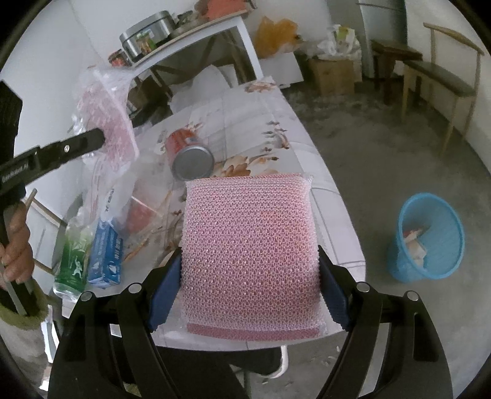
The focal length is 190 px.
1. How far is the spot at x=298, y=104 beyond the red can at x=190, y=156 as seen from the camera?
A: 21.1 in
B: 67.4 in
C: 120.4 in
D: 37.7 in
D
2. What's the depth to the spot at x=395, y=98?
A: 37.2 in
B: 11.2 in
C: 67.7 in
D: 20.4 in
A
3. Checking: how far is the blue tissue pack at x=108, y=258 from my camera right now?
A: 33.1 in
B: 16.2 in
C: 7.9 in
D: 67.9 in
C
